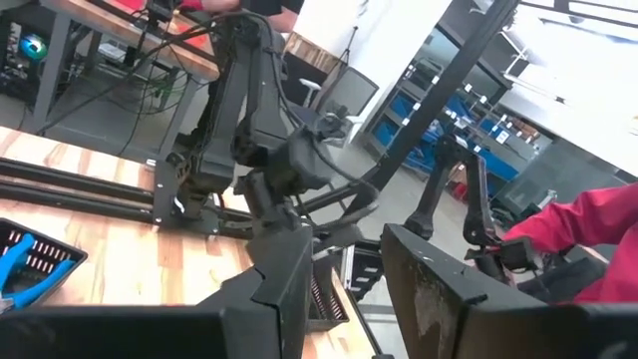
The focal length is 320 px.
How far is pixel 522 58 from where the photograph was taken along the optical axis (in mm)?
4463

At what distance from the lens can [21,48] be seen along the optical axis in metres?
1.78

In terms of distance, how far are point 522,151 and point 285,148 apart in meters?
5.00

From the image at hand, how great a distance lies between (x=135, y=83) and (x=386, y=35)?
2796 mm

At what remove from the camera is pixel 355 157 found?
4.12 m

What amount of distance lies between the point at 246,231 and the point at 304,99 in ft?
9.51

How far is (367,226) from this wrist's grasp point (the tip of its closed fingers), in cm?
285.3

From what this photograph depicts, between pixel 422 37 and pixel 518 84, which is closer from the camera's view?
pixel 422 37

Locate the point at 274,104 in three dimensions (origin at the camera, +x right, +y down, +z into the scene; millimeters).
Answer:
(-68, -115, 473)

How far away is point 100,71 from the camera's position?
2.31 metres

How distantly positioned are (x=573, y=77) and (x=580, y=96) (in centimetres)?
26.0

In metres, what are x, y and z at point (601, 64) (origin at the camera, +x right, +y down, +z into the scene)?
(3.319, -1.403, 3.784)

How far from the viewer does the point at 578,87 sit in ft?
13.37

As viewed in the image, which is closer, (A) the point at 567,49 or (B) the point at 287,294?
(B) the point at 287,294

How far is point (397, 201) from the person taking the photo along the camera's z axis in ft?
12.56

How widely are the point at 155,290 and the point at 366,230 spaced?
2440mm

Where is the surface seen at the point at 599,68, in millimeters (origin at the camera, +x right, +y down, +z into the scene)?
(3329, -1370, 3823)

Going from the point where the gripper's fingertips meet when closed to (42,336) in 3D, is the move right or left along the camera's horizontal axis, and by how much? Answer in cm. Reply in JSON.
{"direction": "left", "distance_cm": 4.0}

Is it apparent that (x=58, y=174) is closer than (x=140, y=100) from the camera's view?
Yes

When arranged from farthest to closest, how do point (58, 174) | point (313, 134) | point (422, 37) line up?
point (422, 37)
point (58, 174)
point (313, 134)

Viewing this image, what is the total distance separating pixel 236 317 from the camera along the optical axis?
35mm

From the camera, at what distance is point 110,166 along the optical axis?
655 mm

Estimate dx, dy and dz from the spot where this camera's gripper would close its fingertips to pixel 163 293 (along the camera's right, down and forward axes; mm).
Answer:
(-251, 151, 383)

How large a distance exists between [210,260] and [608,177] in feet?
16.32

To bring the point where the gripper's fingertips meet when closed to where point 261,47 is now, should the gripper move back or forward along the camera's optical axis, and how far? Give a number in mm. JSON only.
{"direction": "forward", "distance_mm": 378}

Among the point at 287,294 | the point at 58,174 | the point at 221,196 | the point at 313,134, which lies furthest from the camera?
the point at 221,196

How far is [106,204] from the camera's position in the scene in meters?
0.55
